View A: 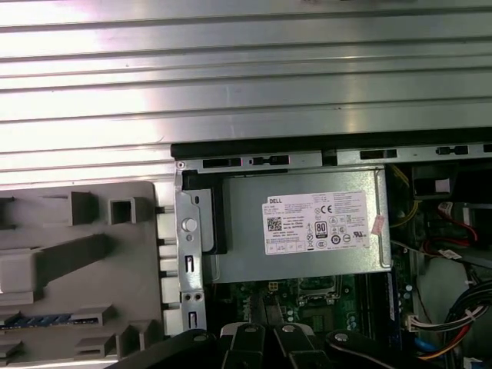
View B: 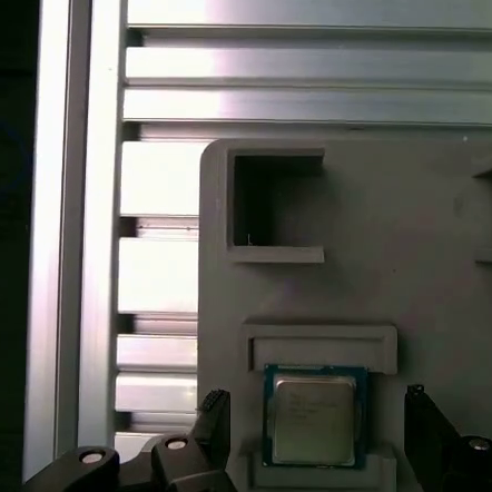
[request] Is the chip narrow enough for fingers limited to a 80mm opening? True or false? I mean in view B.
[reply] True
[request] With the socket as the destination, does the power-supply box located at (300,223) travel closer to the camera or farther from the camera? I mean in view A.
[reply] farther
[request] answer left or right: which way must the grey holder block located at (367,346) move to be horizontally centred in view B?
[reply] left
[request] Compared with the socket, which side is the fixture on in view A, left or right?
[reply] left
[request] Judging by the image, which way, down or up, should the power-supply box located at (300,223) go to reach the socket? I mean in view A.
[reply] down
